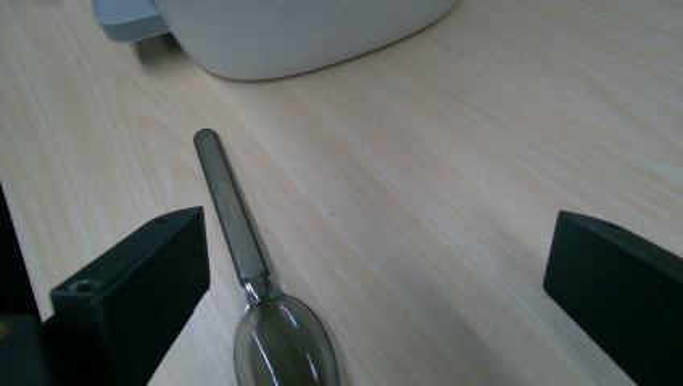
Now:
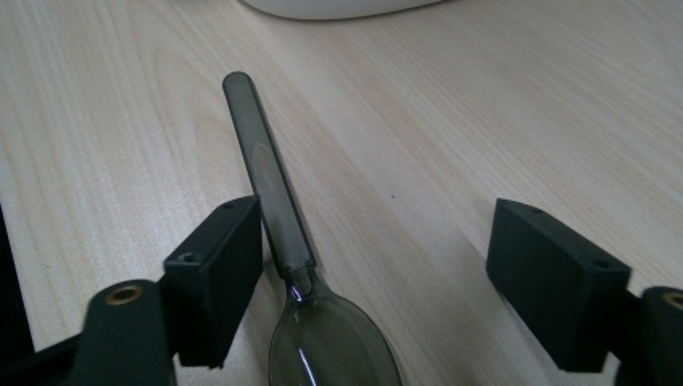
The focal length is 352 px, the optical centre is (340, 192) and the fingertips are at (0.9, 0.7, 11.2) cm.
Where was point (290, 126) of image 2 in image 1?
[249, 167]
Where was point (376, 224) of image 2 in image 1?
[319, 238]
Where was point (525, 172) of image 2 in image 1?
[439, 183]
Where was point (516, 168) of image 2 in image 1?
[431, 180]
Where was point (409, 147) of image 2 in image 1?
[344, 173]
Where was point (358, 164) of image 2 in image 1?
[303, 191]
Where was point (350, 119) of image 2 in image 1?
[296, 156]
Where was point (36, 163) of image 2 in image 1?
[48, 219]
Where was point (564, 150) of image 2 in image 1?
[470, 161]
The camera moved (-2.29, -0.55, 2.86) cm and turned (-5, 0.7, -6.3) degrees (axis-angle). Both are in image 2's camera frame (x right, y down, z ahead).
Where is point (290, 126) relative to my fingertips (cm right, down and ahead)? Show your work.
Same point in image 1: (249, 167)
Lens distortion: small
Corrected for the turn = (249, 167) rotated by (5, -0.7, 6.3) degrees = (248, 126)
Shift in x = 248 - 290 = -42 px
Pixels from centre = 248 - 340 = -92 px
Depth = (focal length × move right - pixels from centre × move ahead) / shift = (352 × (-2.29) - (-92) × 2.86) / (-42) = (-806.08 - (-263.12)) / (-42) = -542.96 / (-42) = 12.9 cm
Right of the camera = (x - centre x) × depth / focal length = (290 - 340) × 12.9 / 352 = -1.8 cm
Down from the camera = (y - centre y) × depth / focal length = (126 - 192) × 12.9 / 352 = -2.4 cm
From the fingertips = (right, down, depth) - fingertips = (-1.8, -2.4, 12.9) - (0.9, 0.7, 11.2) = (-2.7, -3.1, 1.7) cm
Would closing now pinch that exact spot? no
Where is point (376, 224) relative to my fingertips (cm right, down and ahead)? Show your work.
Same point in image 1: (319, 238)
Lens distortion: small
Corrected for the turn = (319, 238) rotated by (5, -0.7, 6.3) degrees = (312, 204)
Shift in x = 312 - 376 = -64 px
Pixels from centre = 312 - 340 = -28 px
Depth = (focal length × move right - pixels from centre × move ahead) / shift = (352 × (-2.29) - (-28) × 2.86) / (-64) = (-806.08 - (-80.08)) / (-64) = -726 / (-64) = 11.3 cm
Right of the camera = (x - centre x) × depth / focal length = (376 - 340) × 11.3 / 352 = 1.2 cm
Down from the camera = (y - centre y) × depth / focal length = (224 - 192) × 11.3 / 352 = 1.0 cm
From the fingertips = (right, down, depth) - fingertips = (1.2, 1.0, 11.3) - (0.9, 0.7, 11.2) = (0.3, 0.3, 0.1) cm
Would closing now pinch that exact spot? yes
